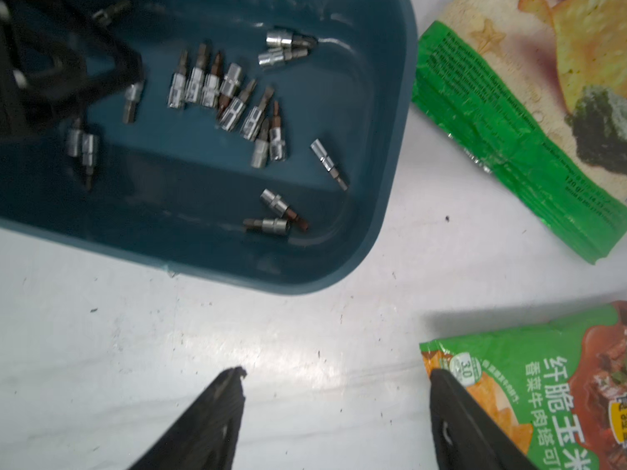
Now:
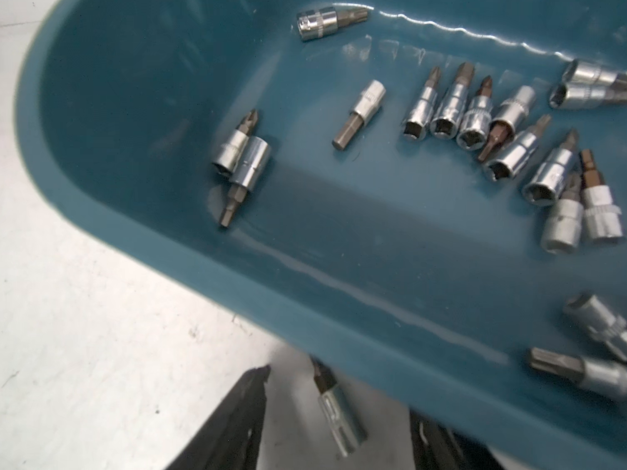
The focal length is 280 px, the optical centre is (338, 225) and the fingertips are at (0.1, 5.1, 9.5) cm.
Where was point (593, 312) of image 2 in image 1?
[265, 196]
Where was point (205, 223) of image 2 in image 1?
[77, 191]
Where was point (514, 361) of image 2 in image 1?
[239, 226]
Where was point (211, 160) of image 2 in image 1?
[64, 152]
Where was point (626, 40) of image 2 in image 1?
[295, 9]
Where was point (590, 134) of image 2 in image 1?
[282, 86]
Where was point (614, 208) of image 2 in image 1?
[281, 141]
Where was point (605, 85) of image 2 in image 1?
[283, 50]
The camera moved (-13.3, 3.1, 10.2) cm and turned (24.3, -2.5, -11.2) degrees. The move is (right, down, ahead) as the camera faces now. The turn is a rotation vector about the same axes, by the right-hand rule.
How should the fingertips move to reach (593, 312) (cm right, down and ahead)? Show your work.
Same point in image 1: (265, 196)
Lens distortion: small
Corrected for the turn = (265, 196) rotated by (-24.3, 2.5, 11.2) degrees = (271, 304)
Disparity in x = 271 - 593 = -322 px
Pixels from centre = 271 - 338 = -67 px
Depth = (focal length * move right - pixels from centre * move ahead) / disparity = (280 * (-13.3) - (-67) * 10.2) / (-322) = (-3724 - (-683.4)) / (-322) = -3040.6 / (-322) = 9.4 cm
Right of the camera ~ 8.6 cm
Down from the camera ~ 2.7 cm
Offset = (right, down, depth) - fingertips = (8.6, 2.7, 9.4) - (0.1, 5.1, 9.5) = (8.5, -2.4, -0.1) cm
If I closed now, would that point be between the fingertips? no
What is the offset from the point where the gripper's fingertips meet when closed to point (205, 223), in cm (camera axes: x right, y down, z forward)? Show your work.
Same point in image 1: (77, 191)
Lens distortion: small
Corrected for the turn = (77, 191) rotated by (-24.3, 2.5, 11.2) degrees = (98, 262)
Disparity in x = 98 - 205 = -107 px
Pixels from centre = 98 - 338 = -240 px
Depth = (focal length * move right - pixels from centre * move ahead) / disparity = (280 * (-13.3) - (-240) * 10.2) / (-107) = (-3724 - (-2448)) / (-107) = -1276 / (-107) = 11.9 cm
Right of the camera = (x - centre x) * depth / focal length = (205 - 338) * 11.9 / 280 = -5.7 cm
Down from the camera = (y - centre y) * depth / focal length = (223 - 225) * 11.9 / 280 = -0.1 cm
Offset = (right, down, depth) - fingertips = (-5.7, -0.1, 11.9) - (0.1, 5.1, 9.5) = (-5.8, -5.2, 2.4) cm
If I closed now, would that point be between the fingertips? no
